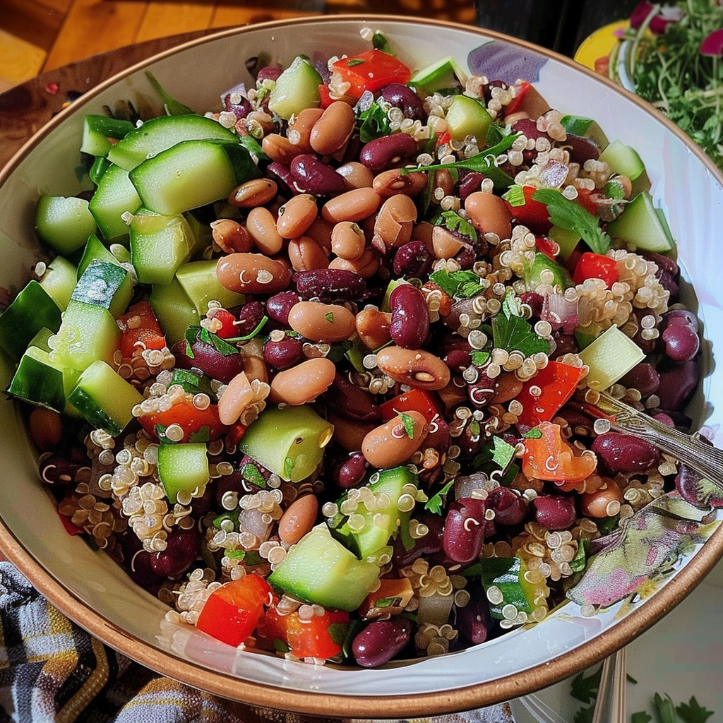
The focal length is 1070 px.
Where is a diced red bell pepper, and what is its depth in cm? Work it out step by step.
Position in the image: (186, 421)
Edges: (138, 418), (224, 425)
Size in pixels = sqrt((224 - 138)^2 + (425 - 418)^2) = 86 px
Physical size: about 1.9 cm
Depth = focal length * physical size / size in pixels = 1070 * 1.9 / 86 = 23.6 cm
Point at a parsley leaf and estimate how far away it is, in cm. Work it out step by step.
Position in the image: (573, 218)
Edges: (536, 190), (608, 247)
Size in pixels = sqrt((608 - 536)^2 + (247 - 190)^2) = 92 px
Physical size: about 2.2 cm
Depth = focal length * physical size / size in pixels = 1070 * 2.2 / 92 = 25.6 cm
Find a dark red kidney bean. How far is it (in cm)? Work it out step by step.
Position in the image: (208, 360)
Edges: (171, 349), (242, 371)
Size in pixels = sqrt((242 - 171)^2 + (371 - 349)^2) = 74 px
Physical size: about 1.7 cm
Depth = focal length * physical size / size in pixels = 1070 * 1.7 / 74 = 24.6 cm
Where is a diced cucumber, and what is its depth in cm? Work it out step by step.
Position in the image: (192, 175)
Edges: (136, 189), (251, 160)
Size in pixels = sqrt((251 - 136)^2 + (189 - 160)^2) = 119 px
Physical size: about 2.8 cm
Depth = focal length * physical size / size in pixels = 1070 * 2.8 / 119 = 25.2 cm
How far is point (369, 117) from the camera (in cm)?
26.9
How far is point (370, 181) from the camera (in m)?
0.260
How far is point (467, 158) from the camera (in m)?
0.266
